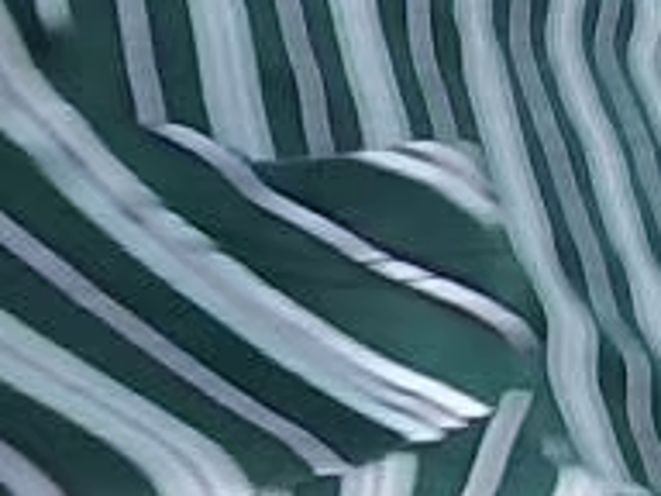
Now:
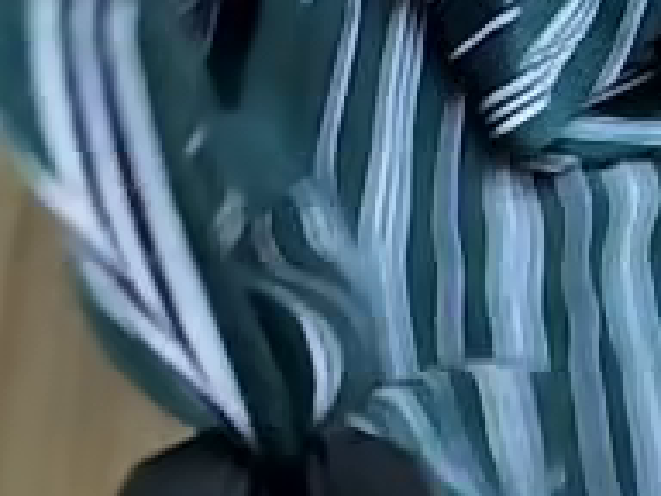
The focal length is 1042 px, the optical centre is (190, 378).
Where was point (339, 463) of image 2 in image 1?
on the gripper
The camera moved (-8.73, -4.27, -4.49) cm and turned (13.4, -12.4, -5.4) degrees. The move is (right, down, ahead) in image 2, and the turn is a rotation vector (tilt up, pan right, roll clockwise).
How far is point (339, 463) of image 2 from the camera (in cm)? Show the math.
In image 1: it moves with the camera, so can't triangulate
Depth ≈ 8.1 cm
